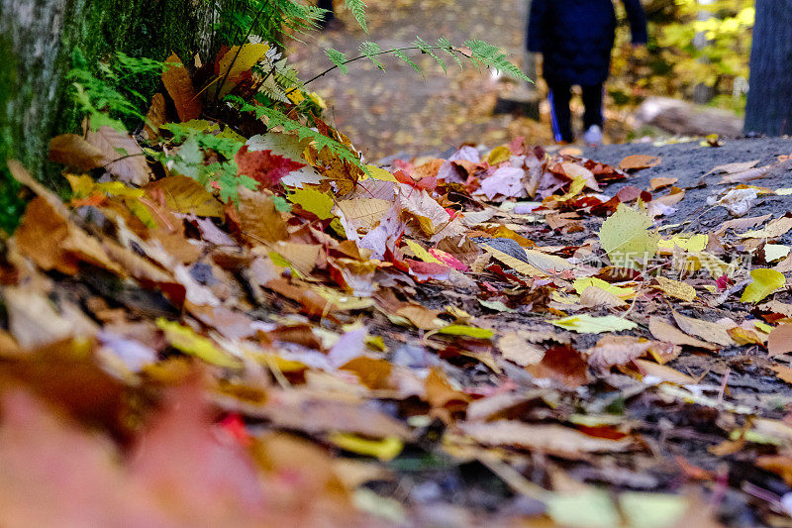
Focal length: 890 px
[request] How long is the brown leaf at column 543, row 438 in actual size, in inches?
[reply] 4.6 in
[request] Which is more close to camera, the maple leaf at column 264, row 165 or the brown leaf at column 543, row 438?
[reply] The brown leaf
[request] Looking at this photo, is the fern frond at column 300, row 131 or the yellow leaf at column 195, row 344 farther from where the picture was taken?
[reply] The fern frond
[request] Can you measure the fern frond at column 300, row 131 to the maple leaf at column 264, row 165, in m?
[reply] 0.064 m
